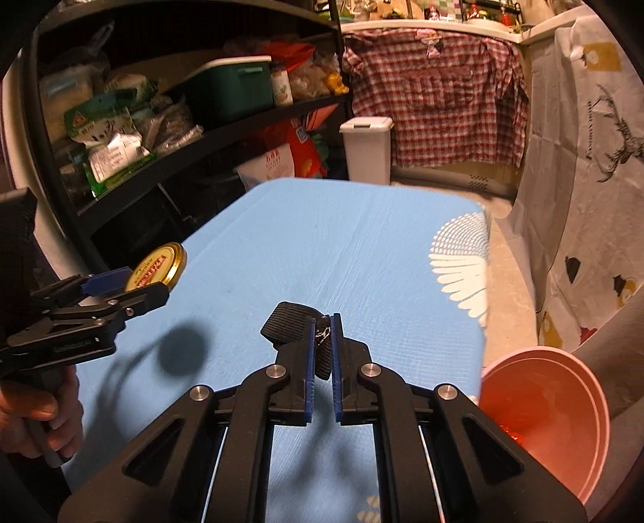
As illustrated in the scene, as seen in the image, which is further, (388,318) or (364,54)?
(364,54)

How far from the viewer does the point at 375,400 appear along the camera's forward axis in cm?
6.5

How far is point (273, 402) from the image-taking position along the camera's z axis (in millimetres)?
64

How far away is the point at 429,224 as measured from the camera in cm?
33.8

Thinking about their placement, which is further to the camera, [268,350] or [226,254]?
[226,254]

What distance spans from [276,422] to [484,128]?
1165mm

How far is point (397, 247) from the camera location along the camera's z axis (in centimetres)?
30.9

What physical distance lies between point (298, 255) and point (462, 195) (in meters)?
1.03

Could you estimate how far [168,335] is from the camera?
243 mm

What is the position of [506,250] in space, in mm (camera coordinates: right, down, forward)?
(659, -48, 705)

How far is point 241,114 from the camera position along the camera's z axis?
0.51 meters

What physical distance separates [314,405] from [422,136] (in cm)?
110.9

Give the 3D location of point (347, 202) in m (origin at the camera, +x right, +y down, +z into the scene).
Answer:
(0.044, -0.104, 0.414)

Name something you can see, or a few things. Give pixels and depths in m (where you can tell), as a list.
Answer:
- lid (159, 266): 0.177 m
- pink basin (543, 419)

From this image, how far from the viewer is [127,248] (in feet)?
1.47

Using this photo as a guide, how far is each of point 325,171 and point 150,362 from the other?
37.34 inches

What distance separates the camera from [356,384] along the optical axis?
7.1cm

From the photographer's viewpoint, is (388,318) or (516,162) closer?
(388,318)
